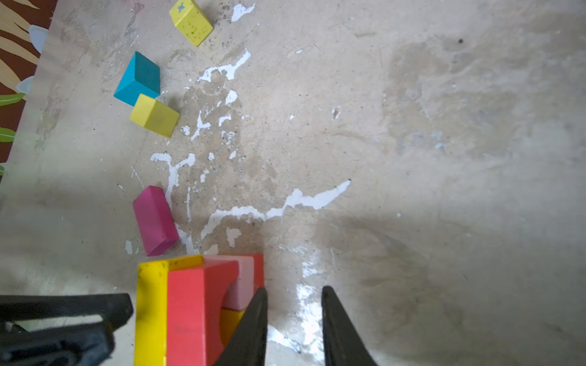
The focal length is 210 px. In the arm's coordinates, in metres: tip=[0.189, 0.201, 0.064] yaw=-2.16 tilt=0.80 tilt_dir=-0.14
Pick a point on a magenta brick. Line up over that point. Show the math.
Magenta brick: at (154, 220)
Spot straight below the gripper: (323, 277)
Offset right in the image ~ -0.159 m
Offset up in the image ~ 0.042 m
Image right, in the arm's axes = (cos(yaw), sin(yaw)) = (cos(-2.16), sin(-2.16)) = (-0.556, -0.831)
Image up, in the arm's axes = (-sin(yaw), cos(yaw)) = (0.831, -0.556)
Move = offset right * image right + offset up * image up = -0.159 * (-0.556, -0.831) + 0.042 * (0.831, -0.556) = (0.123, 0.109) m
Target = tip + move = (0.189, 0.201) + (0.123, 0.109) = (0.312, 0.310) m
Distance to move = sqrt(0.123**2 + 0.109**2) = 0.164 m
Lined up before moving (within 0.02 m)? 0.164 >= 0.02, so no
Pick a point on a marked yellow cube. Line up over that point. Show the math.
Marked yellow cube: at (189, 22)
Spot straight below the gripper: (323, 277)
Offset right in the image ~ -0.129 m
Offset up in the image ~ 0.238 m
Image right, in the arm's axes = (cos(yaw), sin(yaw)) = (cos(-2.16), sin(-2.16)) = (-0.556, -0.831)
Image up, in the arm's axes = (-sin(yaw), cos(yaw)) = (0.831, -0.556)
Move = offset right * image right + offset up * image up = -0.129 * (-0.556, -0.831) + 0.238 * (0.831, -0.556) = (0.270, -0.025) m
Target = tip + move = (0.189, 0.201) + (0.270, -0.025) = (0.459, 0.176) m
Distance to move = sqrt(0.270**2 + (-0.025)**2) = 0.271 m
Lined up before moving (within 0.02 m)? 0.271 >= 0.02, so no
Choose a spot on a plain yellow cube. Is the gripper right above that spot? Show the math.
Plain yellow cube: at (154, 115)
Spot straight below the gripper: (323, 277)
Offset right in the image ~ -0.164 m
Offset up in the image ~ 0.141 m
Image right, in the arm's axes = (cos(yaw), sin(yaw)) = (cos(-2.16), sin(-2.16)) = (-0.556, -0.831)
Image up, in the arm's axes = (-sin(yaw), cos(yaw)) = (0.831, -0.556)
Move = offset right * image right + offset up * image up = -0.164 * (-0.556, -0.831) + 0.141 * (0.831, -0.556) = (0.208, 0.058) m
Target = tip + move = (0.189, 0.201) + (0.208, 0.058) = (0.397, 0.259) m
Distance to move = sqrt(0.208**2 + 0.058**2) = 0.216 m
Lined up (within 0.02 m)? 0.216 >= 0.02, so no
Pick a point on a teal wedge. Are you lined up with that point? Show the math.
Teal wedge: at (138, 80)
Spot straight below the gripper: (323, 277)
Offset right in the image ~ -0.200 m
Offset up in the image ~ 0.190 m
Image right, in the arm's axes = (cos(yaw), sin(yaw)) = (cos(-2.16), sin(-2.16)) = (-0.556, -0.831)
Image up, in the arm's axes = (-sin(yaw), cos(yaw)) = (0.831, -0.556)
Move = offset right * image right + offset up * image up = -0.200 * (-0.556, -0.831) + 0.190 * (0.831, -0.556) = (0.269, 0.061) m
Target = tip + move = (0.189, 0.201) + (0.269, 0.061) = (0.458, 0.262) m
Distance to move = sqrt(0.269**2 + 0.061**2) = 0.276 m
Lined up (within 0.02 m)? 0.276 >= 0.02, so no
